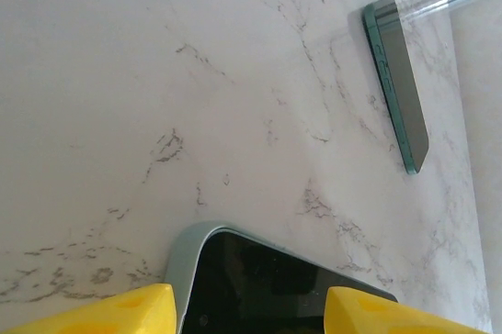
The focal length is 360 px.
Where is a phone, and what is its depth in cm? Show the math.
Pixel: (383, 29)
Opposite edges: (377, 1), (419, 170)
Size in the image = √((419 - 377)² + (170 - 1)²) = 174 px
True size ≈ 14.4 cm
Depth = focal length × true size / size in the image = 360 × 14.4 / 174 = 29.8 cm
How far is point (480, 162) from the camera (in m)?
0.636
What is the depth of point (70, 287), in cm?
8.7
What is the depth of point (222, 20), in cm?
14.5
